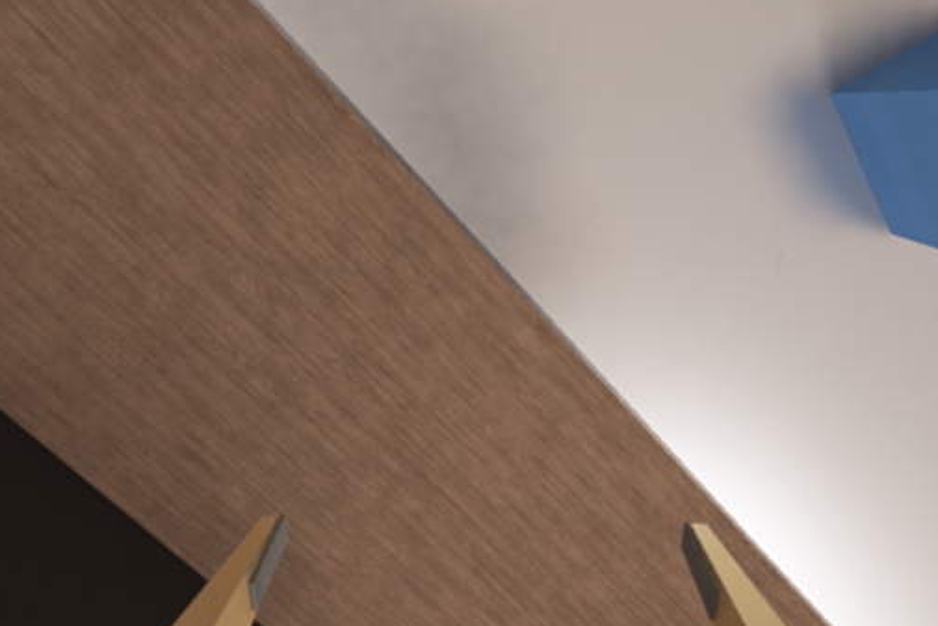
Along the gripper's pointing direction, how far is the fingertip plane from pixel column 576, row 283? I need it in centimeters.
Answer:
8 cm ahead.
How deep is pixel column 873, row 402 relative to the fingertips, in the gripper's pointing direction? I need it in centimeters.
Answer:
Approximately 8 cm.
From the jaws, how far left or right is pixel column 576, row 283? I need it in centimeters.
Answer:
Maybe 3 cm right.
